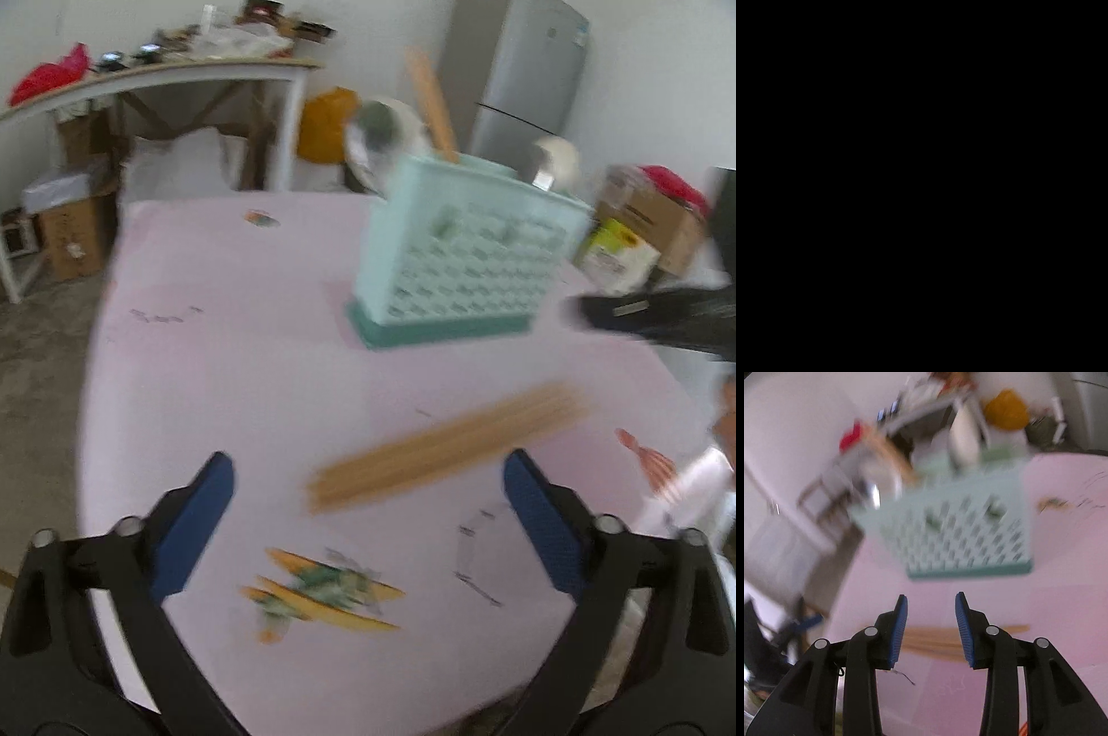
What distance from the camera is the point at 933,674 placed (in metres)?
0.161

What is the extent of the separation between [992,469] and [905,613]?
116 mm

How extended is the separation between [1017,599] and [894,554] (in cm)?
16.8

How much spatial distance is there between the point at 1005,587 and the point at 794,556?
2.073 metres

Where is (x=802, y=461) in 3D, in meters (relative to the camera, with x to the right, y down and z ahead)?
(-1.337, -1.002, 1.289)

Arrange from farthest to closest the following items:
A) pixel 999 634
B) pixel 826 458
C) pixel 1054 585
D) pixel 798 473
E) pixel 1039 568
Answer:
1. pixel 826 458
2. pixel 798 473
3. pixel 1039 568
4. pixel 1054 585
5. pixel 999 634

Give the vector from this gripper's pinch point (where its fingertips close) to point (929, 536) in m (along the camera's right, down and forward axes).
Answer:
(0.001, -0.058, 0.061)

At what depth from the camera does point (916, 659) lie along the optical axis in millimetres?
181

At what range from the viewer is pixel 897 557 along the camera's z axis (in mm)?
243

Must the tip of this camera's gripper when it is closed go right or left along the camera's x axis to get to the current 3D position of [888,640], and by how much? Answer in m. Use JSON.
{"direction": "left", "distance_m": 0.022}

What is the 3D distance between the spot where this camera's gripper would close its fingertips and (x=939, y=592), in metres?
0.102

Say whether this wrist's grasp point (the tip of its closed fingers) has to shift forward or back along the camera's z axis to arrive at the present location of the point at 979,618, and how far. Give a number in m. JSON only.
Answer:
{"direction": "back", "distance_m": 0.041}

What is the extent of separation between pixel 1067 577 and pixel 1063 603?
3.4cm

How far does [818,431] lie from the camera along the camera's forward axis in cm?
135.5

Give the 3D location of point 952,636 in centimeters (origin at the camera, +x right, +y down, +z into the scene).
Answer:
(3.0, 9.5, 18.0)

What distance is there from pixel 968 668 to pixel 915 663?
2.61 inches

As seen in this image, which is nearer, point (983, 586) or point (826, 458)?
point (983, 586)

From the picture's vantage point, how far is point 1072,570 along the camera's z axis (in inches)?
5.90

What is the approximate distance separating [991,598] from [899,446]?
198.5cm

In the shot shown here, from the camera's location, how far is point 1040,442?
1.135 meters

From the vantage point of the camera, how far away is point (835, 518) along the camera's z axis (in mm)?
1362

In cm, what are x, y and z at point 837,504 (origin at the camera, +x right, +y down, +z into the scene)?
(-79.2, -44.5, 135.9)

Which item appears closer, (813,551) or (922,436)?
(922,436)

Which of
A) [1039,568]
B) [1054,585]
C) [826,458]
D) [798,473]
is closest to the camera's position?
[1054,585]

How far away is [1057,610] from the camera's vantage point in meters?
0.138

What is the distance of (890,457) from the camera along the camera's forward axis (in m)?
0.184
